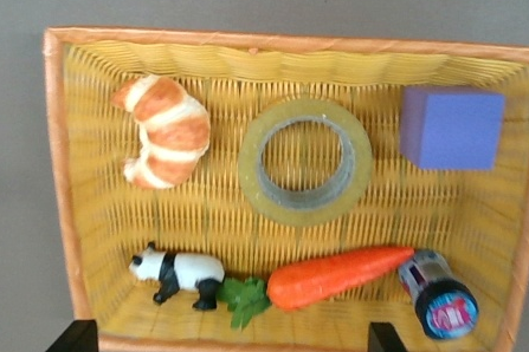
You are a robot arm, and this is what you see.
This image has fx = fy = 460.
[request] To drag the croissant near (175, 123) toward the centre of the photo, which way should it be pulled, left or right?
[reply] Right
[request] Would it be wrong to call the shallow yellow tray basket near (477, 217) the smaller one compared with the tape near (317, 206)?
[reply] Yes
[request] When resizing the outline of the tape near (317, 206) to match the shallow yellow tray basket near (477, 217), would a scale factor above 1 be an error?
[reply] No
[request] Suppose a calibration error shifted a marker from the tape near (317, 206) to the croissant near (175, 123). In which direction is the shift, right or left?
[reply] Left
[request] A scanner reads this picture one horizontal line at a time, beginning with the top line. Which of the tape near (317, 206) or the croissant near (175, 123) does it reach first?
[reply] The croissant
